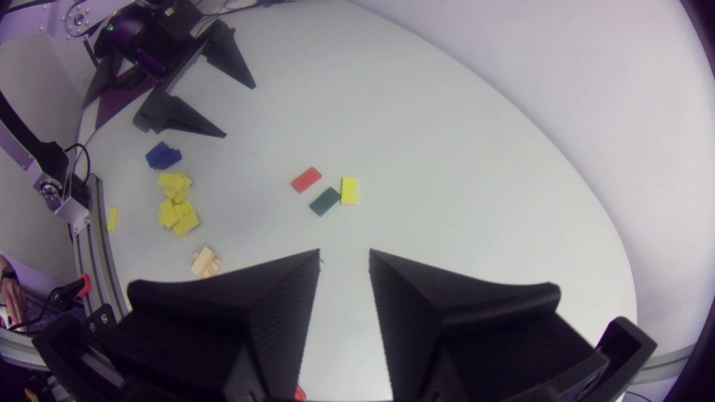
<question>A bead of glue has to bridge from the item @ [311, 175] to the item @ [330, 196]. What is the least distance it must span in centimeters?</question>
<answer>2.3 cm</answer>
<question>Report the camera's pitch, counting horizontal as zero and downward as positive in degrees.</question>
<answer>63 degrees</answer>
